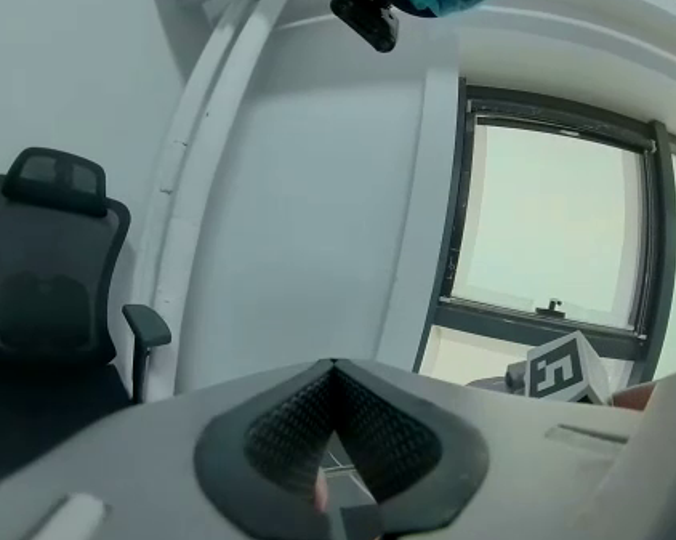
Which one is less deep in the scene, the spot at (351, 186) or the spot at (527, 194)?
the spot at (351, 186)
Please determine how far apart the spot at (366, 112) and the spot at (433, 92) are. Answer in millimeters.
about 208 mm
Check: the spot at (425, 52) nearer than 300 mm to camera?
no
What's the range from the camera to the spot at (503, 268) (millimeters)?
about 811 mm
